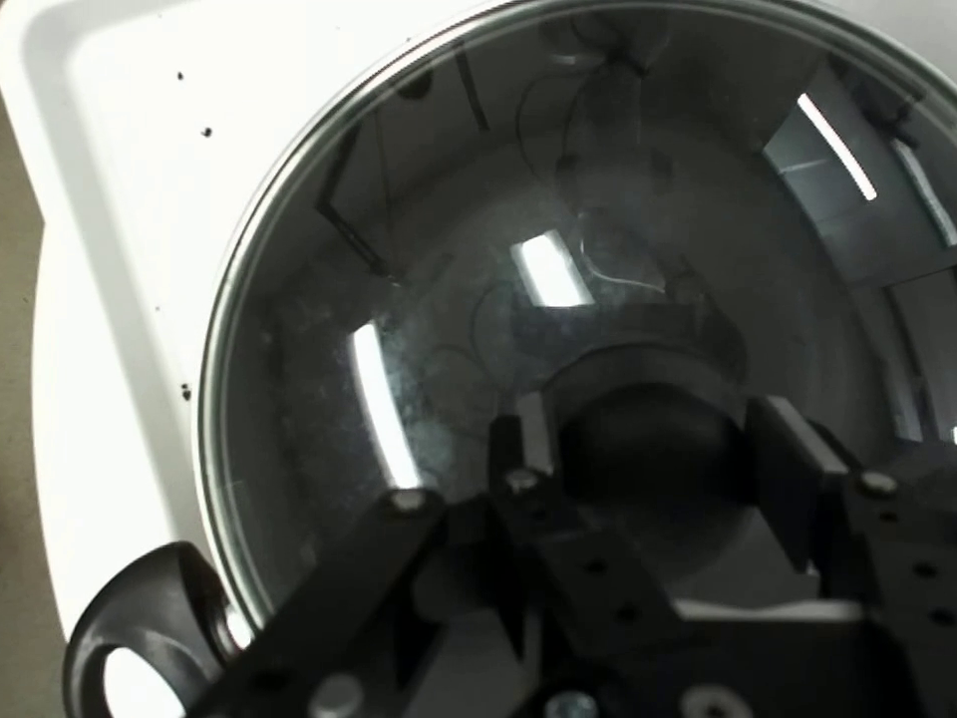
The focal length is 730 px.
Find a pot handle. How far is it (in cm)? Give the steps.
Position in the image: (145, 602)
Edge pixels: (71, 637), (226, 621)
Size in the image = √((226 - 71)² + (637 - 621)²) = 156 px
True size ≈ 4.8 cm
Distance from the camera = focal length × true size / size in the image = 730 × 4.8 / 156 = 22.5 cm
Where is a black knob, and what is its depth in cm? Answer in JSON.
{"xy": [654, 448], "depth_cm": 15.9}
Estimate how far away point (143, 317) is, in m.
0.322
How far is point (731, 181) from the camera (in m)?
0.226
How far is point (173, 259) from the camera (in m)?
0.321
